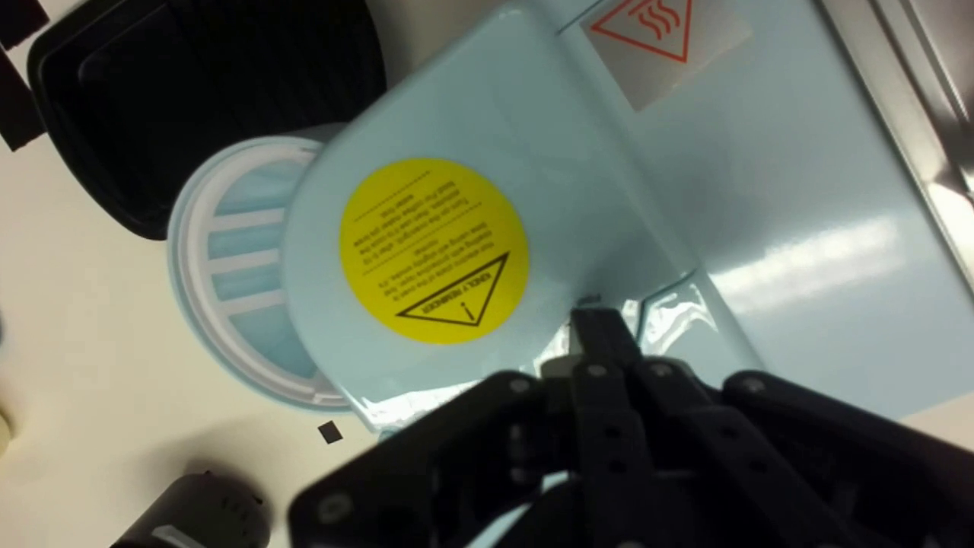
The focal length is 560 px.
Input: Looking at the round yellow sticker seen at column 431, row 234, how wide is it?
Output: 64 millimeters
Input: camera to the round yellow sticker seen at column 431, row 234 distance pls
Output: 181 millimeters
